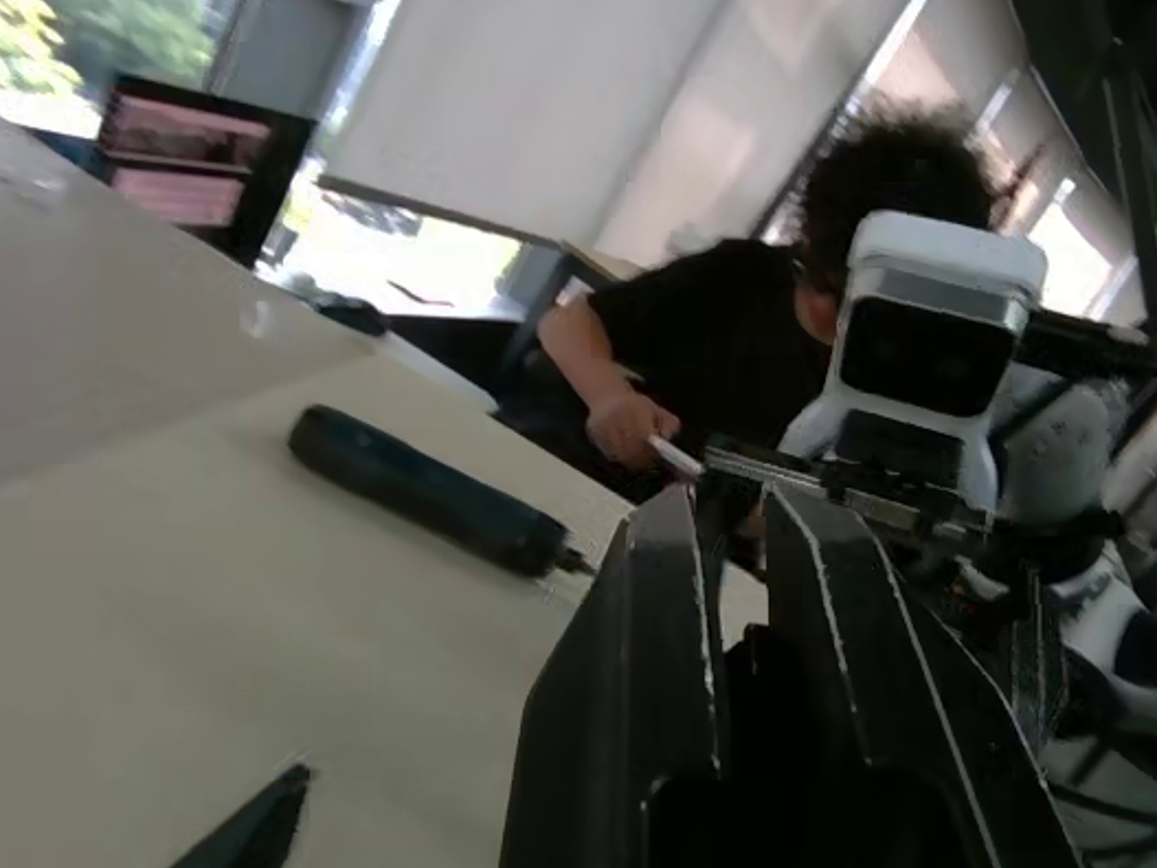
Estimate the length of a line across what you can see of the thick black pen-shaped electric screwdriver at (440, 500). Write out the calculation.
Actual span ≈ 3.6 cm
Opposite edges: (428, 525), (456, 470)
Apparent span = sqrt((456 - 428)^2 + (525 - 470)^2) = 62 px
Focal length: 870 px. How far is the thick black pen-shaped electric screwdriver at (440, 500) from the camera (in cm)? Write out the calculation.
Distance = focal length * actual span / apparent span = 870 * 3.6 / 62 = 50.5 cm
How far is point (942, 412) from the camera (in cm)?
23.3
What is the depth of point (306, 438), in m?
0.50
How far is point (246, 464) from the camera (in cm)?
46.6
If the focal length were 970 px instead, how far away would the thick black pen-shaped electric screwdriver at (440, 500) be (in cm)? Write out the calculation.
Distance = focal length * actual span / apparent span = 970 * 3.6 / 62 = 56.3 cm
